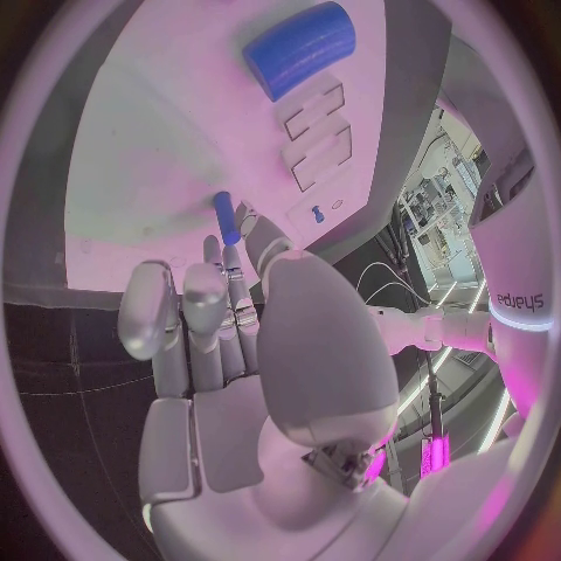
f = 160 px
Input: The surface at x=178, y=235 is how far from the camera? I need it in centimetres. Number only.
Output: 15.1
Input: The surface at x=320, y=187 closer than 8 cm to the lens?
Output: No
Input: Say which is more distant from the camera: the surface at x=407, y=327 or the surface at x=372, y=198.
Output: surface at x=407, y=327
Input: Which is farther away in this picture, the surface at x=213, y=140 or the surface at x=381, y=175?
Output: surface at x=381, y=175
